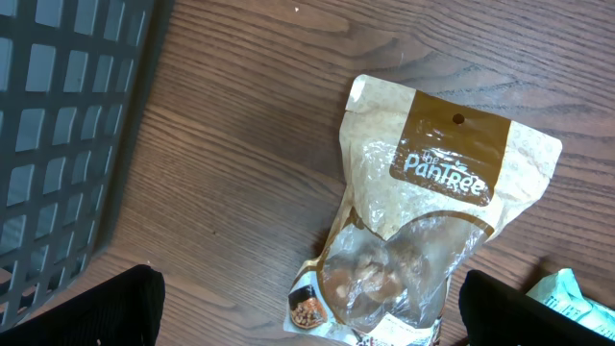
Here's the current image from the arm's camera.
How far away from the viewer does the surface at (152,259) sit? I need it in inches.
Roughly 12.9 in.
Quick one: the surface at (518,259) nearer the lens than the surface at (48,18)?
no
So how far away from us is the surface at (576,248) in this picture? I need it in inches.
I'd estimate 9.6 in.
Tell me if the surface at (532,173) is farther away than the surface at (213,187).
no
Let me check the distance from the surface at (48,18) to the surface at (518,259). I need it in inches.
About 13.8 in, straight-line.
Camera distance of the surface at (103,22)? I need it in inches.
Close to 7.5 in.
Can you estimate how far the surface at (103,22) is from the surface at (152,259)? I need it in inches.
About 9.1 in, straight-line.
